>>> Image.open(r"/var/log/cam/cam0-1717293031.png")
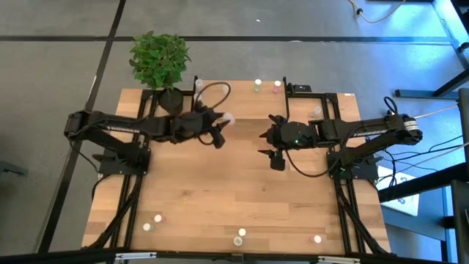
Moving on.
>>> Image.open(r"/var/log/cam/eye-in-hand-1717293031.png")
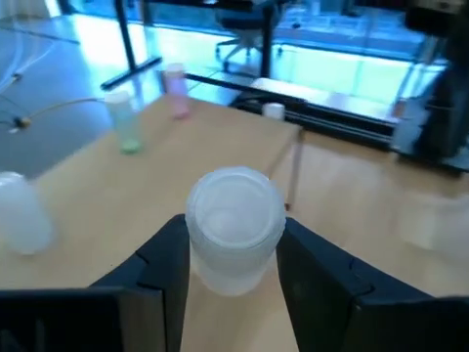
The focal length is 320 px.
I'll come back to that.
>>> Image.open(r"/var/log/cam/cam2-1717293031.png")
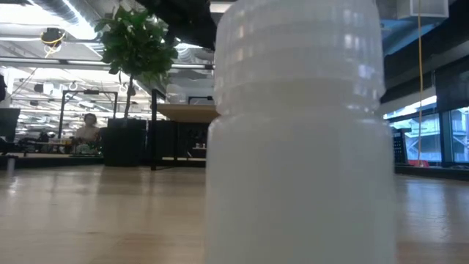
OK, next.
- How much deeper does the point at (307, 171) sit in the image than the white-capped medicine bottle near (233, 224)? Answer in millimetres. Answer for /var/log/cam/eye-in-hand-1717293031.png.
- 440 millimetres.
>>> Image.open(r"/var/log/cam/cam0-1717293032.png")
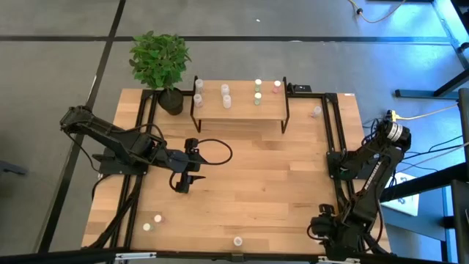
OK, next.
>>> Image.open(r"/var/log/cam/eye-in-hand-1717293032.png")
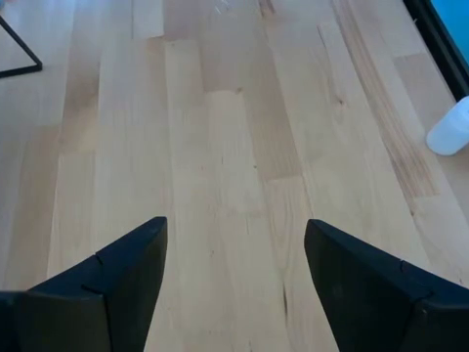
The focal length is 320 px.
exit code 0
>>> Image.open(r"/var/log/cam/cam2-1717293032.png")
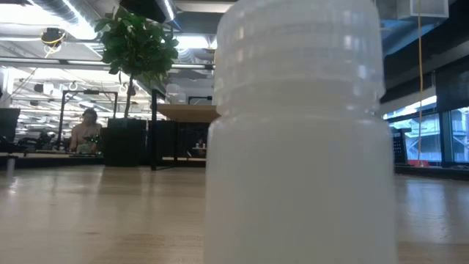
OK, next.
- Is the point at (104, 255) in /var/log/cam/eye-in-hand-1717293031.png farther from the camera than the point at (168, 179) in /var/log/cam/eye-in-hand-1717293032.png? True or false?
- False.
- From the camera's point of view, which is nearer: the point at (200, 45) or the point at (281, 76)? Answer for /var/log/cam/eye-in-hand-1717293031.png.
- The point at (281, 76).
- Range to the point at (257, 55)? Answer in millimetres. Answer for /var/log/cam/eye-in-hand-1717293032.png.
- 420 millimetres.
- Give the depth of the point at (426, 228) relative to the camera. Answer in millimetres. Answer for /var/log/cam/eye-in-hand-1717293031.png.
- 448 millimetres.
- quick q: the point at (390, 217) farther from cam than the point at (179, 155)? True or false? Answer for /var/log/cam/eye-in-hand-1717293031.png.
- True.
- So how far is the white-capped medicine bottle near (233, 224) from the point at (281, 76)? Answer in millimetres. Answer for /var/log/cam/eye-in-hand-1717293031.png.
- 2630 millimetres.
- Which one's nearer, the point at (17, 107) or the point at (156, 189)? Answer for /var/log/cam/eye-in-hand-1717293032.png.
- The point at (156, 189).
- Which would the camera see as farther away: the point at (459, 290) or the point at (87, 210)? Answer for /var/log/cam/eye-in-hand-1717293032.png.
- The point at (87, 210).
